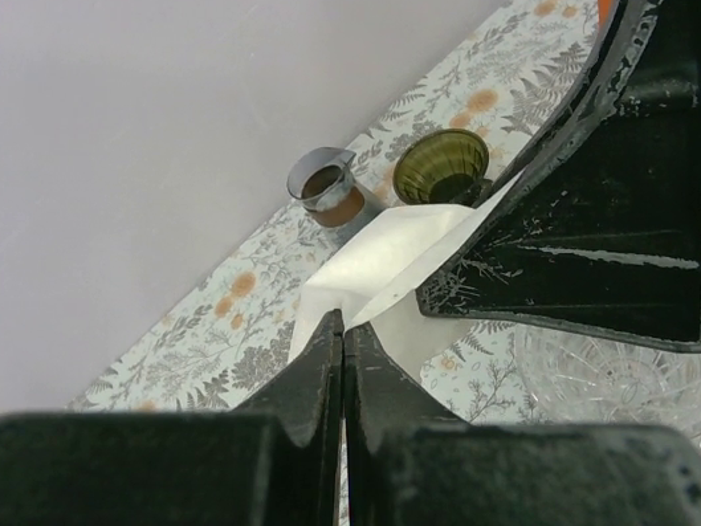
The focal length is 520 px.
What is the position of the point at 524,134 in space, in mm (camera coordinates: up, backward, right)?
(155, -624, 210)

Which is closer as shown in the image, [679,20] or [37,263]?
[679,20]

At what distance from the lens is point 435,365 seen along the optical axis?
53.1 centimetres

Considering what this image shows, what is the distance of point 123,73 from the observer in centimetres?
56.6

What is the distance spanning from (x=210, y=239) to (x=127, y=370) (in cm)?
22.3

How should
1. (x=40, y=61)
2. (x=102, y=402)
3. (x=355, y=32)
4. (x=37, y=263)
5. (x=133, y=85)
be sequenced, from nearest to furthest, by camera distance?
(x=40, y=61)
(x=133, y=85)
(x=37, y=263)
(x=355, y=32)
(x=102, y=402)

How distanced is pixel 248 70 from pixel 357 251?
21.20 inches

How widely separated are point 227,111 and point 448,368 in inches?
16.19

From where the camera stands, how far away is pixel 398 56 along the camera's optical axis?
0.738 meters

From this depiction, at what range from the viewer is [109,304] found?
71.0 centimetres

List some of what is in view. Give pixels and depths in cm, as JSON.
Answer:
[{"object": "coffee filter", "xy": [390, 257], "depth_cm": 16.2}, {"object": "dripper", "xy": [439, 167], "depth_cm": 59.5}]

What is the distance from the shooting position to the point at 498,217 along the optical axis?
0.469ft

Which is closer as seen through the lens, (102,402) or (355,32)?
(355,32)

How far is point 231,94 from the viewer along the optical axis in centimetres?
64.2

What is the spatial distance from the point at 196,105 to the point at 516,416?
19.57 inches

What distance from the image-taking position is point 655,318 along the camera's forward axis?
0.132m

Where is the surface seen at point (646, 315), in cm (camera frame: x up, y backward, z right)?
(-1.4, -13.3, 7.6)

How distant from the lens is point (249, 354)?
25.64 inches
